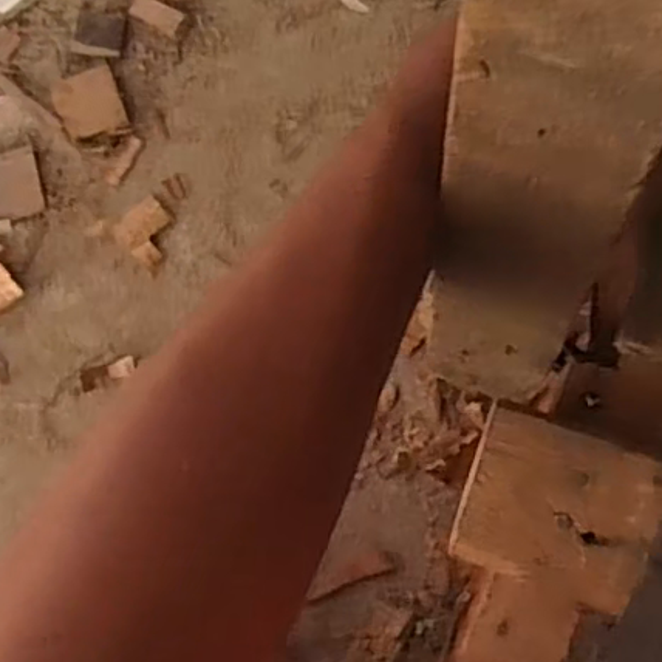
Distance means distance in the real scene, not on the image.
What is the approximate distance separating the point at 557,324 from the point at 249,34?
1.104 feet

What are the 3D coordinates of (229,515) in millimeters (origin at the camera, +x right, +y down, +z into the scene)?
(-23, 42, 199)

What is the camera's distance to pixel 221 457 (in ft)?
0.66

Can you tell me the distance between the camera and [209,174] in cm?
53.5

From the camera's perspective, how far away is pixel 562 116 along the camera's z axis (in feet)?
0.65

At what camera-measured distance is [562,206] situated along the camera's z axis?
0.750ft

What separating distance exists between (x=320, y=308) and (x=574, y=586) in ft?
0.50

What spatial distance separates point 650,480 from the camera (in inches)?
11.70

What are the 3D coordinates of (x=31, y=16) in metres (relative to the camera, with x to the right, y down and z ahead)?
(-0.186, -0.196, 0.545)

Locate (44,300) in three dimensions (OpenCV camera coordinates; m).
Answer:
(-0.174, -0.019, 0.532)

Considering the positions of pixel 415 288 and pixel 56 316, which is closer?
pixel 415 288

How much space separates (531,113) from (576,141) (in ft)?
0.04

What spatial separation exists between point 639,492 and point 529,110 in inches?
6.13

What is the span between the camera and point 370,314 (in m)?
0.24

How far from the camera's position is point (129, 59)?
0.55 m

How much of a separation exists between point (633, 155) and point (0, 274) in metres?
0.42

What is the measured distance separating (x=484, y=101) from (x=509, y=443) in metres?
0.14

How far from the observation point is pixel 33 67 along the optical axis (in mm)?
546

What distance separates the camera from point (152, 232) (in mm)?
522
